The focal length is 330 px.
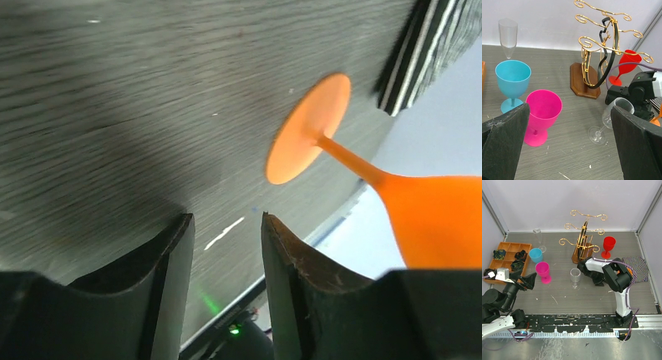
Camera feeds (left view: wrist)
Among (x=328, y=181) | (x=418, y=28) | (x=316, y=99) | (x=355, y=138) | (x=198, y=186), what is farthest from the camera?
(x=328, y=181)

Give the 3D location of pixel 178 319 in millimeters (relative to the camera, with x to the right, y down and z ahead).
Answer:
(-21, 46, 107)

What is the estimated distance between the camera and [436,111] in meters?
0.403

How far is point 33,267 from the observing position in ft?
0.317

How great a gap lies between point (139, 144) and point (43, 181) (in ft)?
0.094

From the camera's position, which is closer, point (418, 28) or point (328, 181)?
point (418, 28)

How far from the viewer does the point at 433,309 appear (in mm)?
33

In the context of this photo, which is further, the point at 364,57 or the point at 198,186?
the point at 364,57

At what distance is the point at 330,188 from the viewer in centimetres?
34.2

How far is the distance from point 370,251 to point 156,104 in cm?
55.3

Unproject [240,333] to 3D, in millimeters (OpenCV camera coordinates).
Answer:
(-1, 155, 330)

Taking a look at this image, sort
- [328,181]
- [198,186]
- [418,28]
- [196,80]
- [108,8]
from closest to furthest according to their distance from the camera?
[108,8] < [196,80] < [198,186] < [418,28] < [328,181]

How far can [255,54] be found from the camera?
0.114m

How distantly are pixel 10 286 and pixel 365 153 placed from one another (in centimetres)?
36.6

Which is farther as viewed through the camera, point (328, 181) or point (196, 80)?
point (328, 181)

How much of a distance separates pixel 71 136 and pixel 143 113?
0.069 feet

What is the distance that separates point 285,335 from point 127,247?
7.3 cm

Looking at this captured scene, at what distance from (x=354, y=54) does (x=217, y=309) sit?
241 mm

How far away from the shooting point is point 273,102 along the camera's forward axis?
0.144 m

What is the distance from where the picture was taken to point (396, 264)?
0.543m

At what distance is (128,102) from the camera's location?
86mm

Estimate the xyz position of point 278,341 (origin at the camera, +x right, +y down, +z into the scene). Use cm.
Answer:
(1.1, 4.9, 9.8)

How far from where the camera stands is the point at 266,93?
135 mm
